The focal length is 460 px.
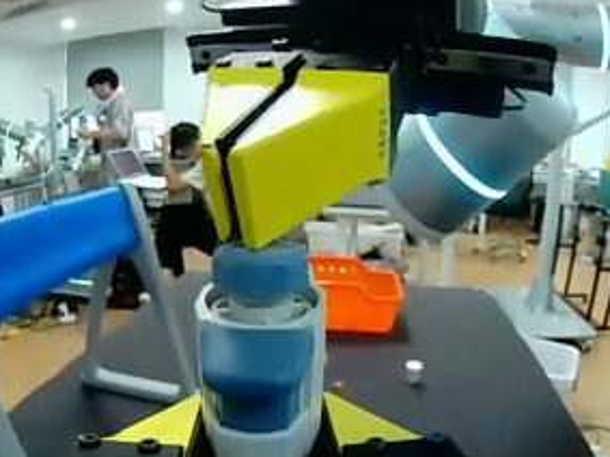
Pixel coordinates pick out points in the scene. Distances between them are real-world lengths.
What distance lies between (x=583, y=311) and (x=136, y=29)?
5.88 m

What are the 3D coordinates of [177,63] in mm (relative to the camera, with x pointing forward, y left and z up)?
(5534, 1625, 2162)

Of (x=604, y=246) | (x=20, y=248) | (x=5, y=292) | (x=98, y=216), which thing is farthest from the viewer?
(x=604, y=246)

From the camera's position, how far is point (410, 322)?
2.605 ft

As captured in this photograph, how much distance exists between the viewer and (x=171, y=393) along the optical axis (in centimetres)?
52.0

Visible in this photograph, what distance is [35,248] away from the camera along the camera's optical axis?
0.32m

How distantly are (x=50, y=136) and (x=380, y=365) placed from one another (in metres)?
3.00

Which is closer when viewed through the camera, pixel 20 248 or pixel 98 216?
pixel 20 248

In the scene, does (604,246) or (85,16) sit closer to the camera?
(604,246)

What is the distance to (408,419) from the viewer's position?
508 millimetres

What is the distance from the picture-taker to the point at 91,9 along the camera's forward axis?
4.24 m

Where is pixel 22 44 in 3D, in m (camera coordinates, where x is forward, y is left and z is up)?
(4.945, 3.745, 2.519)

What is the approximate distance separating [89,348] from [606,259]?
14.866 feet

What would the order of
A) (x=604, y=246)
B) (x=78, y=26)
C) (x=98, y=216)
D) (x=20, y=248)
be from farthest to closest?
(x=78, y=26)
(x=604, y=246)
(x=98, y=216)
(x=20, y=248)

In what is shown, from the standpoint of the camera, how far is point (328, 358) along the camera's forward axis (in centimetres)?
66.2

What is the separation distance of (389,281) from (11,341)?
7.218 ft

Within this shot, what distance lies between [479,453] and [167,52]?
237.51 inches

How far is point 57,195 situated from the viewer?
2.78 meters

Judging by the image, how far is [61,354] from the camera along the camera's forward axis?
2044mm

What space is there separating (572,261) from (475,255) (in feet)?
3.96

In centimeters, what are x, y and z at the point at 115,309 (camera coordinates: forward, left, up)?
(265.9, 117.8, -51.2)

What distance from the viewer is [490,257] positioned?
4.09m
